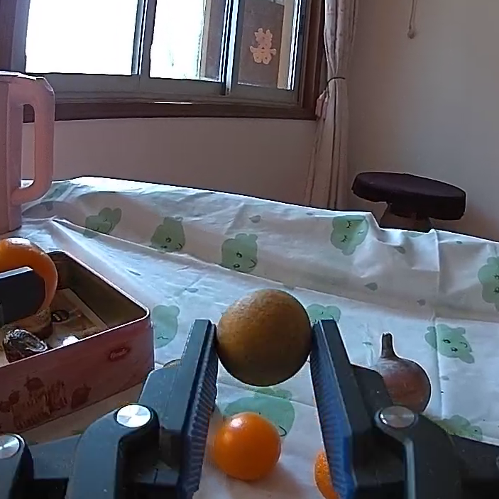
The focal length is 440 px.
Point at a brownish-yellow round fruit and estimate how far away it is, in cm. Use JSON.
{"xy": [264, 331], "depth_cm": 10.8}
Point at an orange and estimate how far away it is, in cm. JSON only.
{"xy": [245, 446], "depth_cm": 20.1}
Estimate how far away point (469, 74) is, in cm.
219.6
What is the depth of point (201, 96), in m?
1.872
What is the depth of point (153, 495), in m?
0.065
